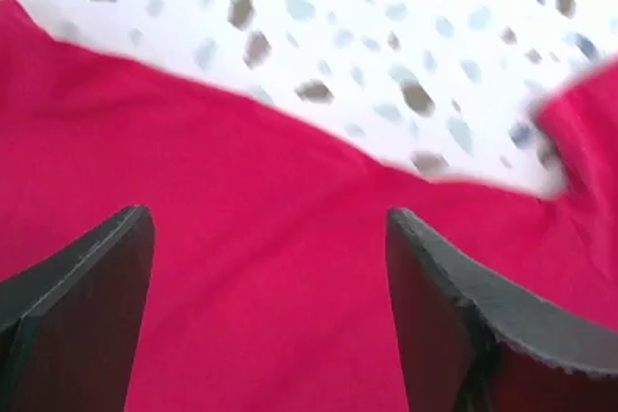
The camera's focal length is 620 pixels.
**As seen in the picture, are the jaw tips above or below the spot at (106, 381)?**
Above

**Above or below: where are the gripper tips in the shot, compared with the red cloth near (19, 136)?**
Below

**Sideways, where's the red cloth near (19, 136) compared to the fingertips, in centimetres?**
Left by 12.7 centimetres

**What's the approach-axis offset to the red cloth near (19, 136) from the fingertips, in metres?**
0.112 metres

